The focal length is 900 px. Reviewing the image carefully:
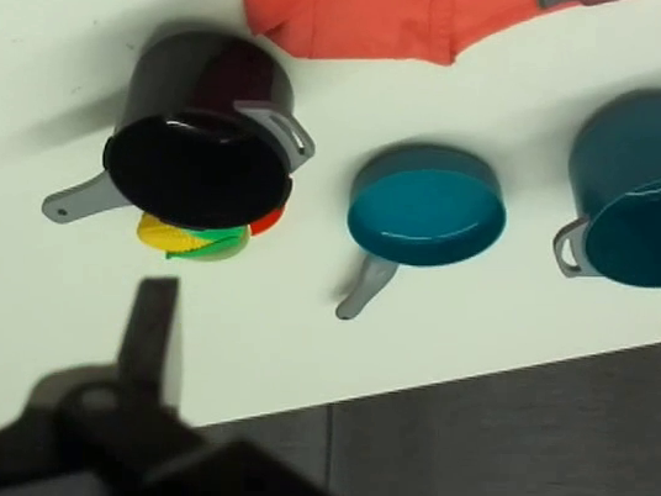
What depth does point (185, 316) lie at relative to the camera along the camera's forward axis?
85.9cm

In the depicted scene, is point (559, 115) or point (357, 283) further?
point (357, 283)

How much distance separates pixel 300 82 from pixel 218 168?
0.282 ft

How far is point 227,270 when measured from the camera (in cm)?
79.8

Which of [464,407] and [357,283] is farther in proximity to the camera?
[464,407]

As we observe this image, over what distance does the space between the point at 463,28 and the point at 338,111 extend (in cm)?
10.9

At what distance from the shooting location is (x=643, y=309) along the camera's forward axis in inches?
33.25

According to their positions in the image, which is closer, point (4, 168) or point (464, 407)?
point (4, 168)

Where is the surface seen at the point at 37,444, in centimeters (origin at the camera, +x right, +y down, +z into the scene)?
(-3.7, 2.5, 11.2)

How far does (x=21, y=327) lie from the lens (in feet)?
2.887

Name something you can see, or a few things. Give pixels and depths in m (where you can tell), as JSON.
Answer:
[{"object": "black pot", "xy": [199, 135]}, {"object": "teal frying pan", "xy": [426, 215], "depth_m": 0.724}]

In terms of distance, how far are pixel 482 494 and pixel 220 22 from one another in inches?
31.34

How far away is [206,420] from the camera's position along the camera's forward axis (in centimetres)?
103.6

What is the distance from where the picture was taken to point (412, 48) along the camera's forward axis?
58.4 cm

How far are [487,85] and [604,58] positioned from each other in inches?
2.97

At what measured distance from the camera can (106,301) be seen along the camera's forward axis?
2.758 ft

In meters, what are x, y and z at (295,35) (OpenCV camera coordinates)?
(-0.023, -0.136, 0.571)

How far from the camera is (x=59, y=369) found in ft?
3.112
